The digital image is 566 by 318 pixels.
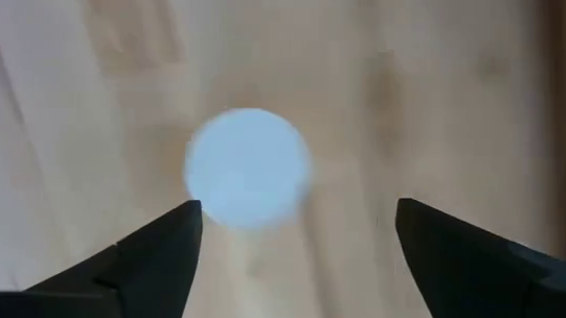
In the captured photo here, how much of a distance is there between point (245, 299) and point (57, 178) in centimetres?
12.6

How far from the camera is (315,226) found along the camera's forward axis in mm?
197

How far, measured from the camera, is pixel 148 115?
0.18m

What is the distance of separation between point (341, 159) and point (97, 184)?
136 millimetres

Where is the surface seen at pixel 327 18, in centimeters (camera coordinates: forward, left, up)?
(18.1, -2.4, 7.5)

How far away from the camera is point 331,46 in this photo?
0.600 feet

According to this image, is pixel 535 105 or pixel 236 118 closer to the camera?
pixel 236 118

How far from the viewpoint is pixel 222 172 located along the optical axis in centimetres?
12.2

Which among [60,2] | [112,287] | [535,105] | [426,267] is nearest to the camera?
[112,287]

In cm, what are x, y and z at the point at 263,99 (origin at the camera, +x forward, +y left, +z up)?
(18.4, 1.1, 3.2)

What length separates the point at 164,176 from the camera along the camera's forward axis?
0.18 m

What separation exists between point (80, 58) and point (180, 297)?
0.15 metres

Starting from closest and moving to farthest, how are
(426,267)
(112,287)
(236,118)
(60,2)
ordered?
(112,287)
(426,267)
(236,118)
(60,2)

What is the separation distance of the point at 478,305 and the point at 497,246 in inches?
0.52

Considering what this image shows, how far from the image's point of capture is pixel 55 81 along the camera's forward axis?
172mm

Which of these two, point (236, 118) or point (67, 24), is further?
point (67, 24)

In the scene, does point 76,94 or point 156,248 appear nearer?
point 156,248

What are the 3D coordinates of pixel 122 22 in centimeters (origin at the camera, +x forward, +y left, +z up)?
(17.1, 8.2, 7.0)

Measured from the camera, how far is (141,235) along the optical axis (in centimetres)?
7.6

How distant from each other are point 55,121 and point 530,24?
0.27 m

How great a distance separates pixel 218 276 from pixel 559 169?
8.53 inches

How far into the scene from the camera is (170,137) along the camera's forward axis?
0.18 m

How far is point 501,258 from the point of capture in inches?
2.62
